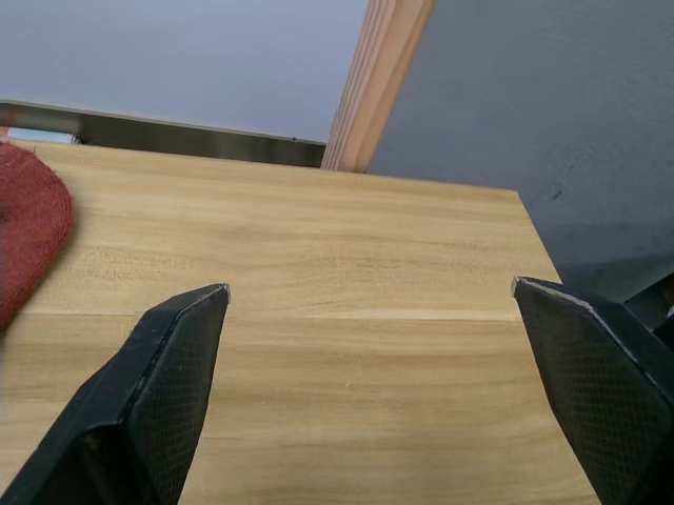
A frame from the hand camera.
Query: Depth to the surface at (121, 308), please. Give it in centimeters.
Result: 16.8cm.
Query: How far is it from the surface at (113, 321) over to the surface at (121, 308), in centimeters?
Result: 0.6cm.
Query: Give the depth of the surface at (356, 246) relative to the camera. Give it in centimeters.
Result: 21.3cm.
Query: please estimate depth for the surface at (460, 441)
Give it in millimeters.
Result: 159mm.
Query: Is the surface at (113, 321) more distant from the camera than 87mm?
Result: Yes.
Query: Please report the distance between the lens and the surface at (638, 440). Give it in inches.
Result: 2.5in.
